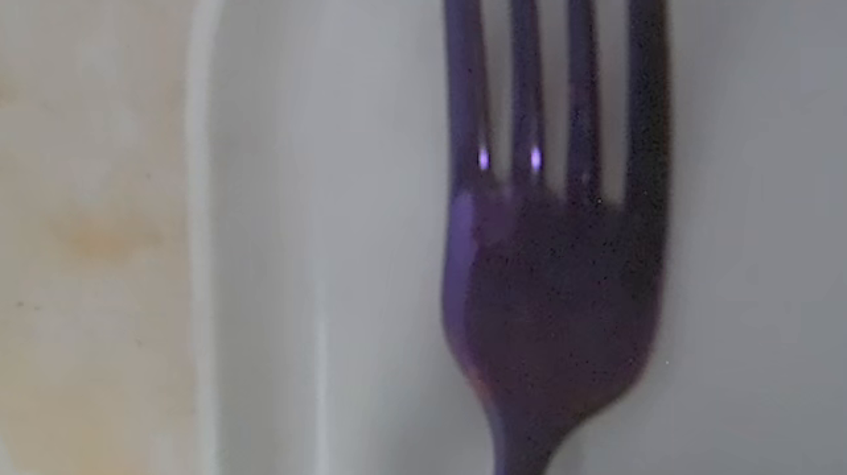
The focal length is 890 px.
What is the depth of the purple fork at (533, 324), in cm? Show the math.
Actual size ≈ 2.2 cm
Opposite edges: (444, 326), (656, 323)
Apparent size = sqrt((656 - 444)^2 + (326 - 323)^2) = 212 px
Distance from the camera = focal length * actual size / apparent size = 890 * 2.2 / 212 = 9.2 cm
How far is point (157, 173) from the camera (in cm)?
10.8
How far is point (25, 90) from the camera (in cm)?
11.4
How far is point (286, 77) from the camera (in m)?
0.098
